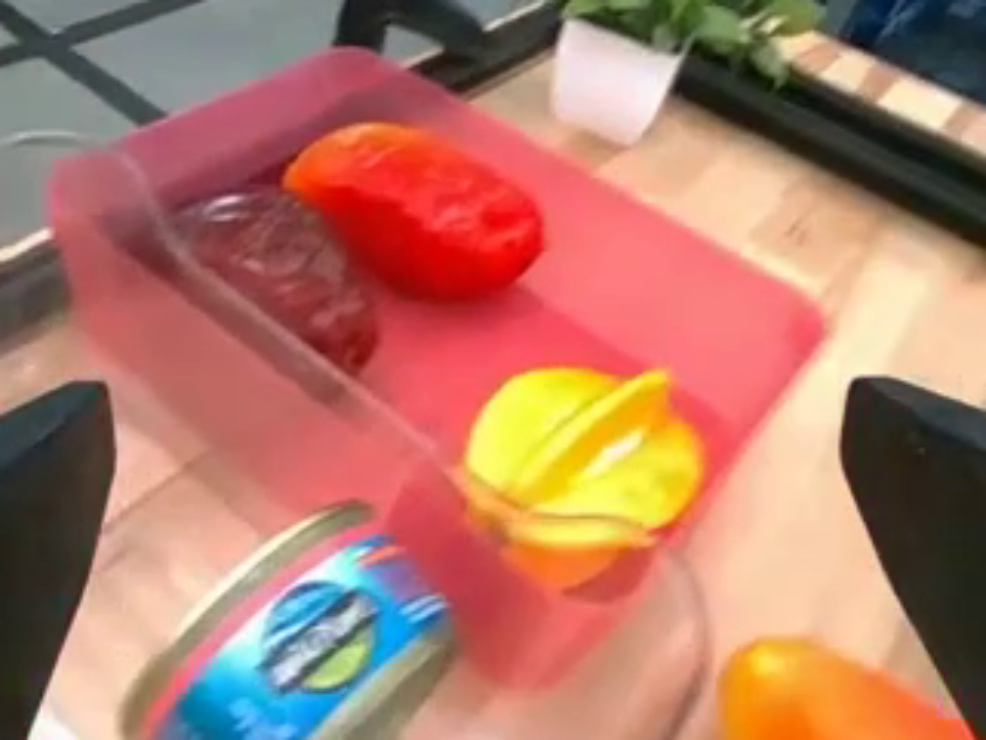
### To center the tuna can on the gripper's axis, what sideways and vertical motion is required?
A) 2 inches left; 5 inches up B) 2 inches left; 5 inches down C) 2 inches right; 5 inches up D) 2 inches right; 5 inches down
B

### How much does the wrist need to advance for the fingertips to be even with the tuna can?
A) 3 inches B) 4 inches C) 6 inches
A

